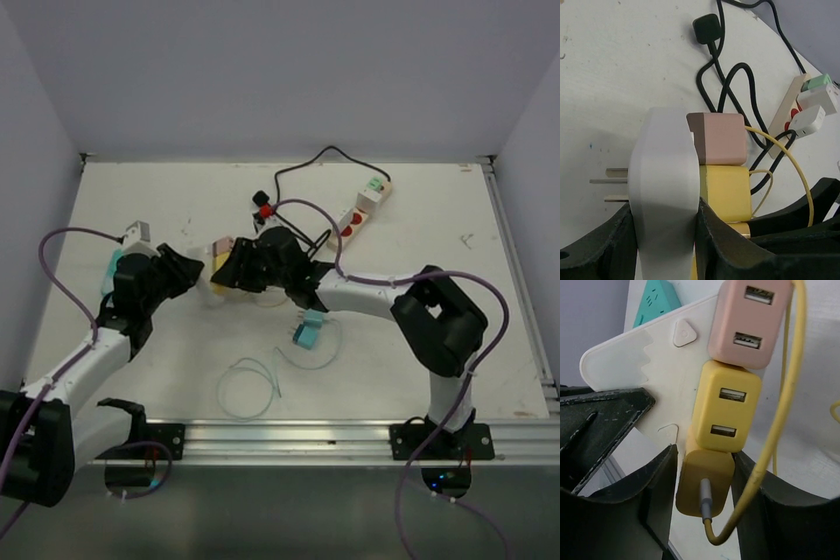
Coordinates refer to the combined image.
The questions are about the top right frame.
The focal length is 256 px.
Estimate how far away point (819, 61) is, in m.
0.706
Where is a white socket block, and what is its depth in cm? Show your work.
Position in the image: (664, 196)
Endpoints: (629, 204), (698, 204)
Apparent size = 698 - 629 = 69 px
True size ~ 3.0 cm
Distance from the camera = focal length * true size / apparent size = 256 * 3.0 / 69 = 11.1 cm
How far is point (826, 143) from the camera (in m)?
0.636
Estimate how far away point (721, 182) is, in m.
0.184
